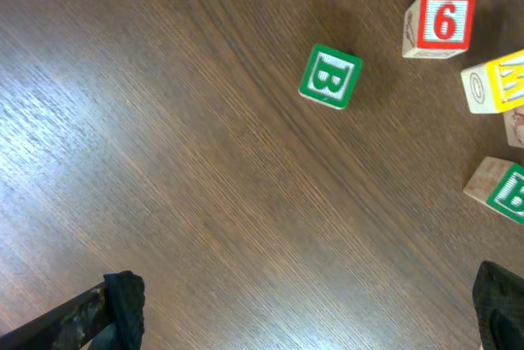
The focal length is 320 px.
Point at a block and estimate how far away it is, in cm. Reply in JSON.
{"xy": [334, 67], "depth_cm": 18.5}
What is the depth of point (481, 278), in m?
0.083
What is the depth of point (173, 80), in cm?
22.2
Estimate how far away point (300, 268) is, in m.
0.243
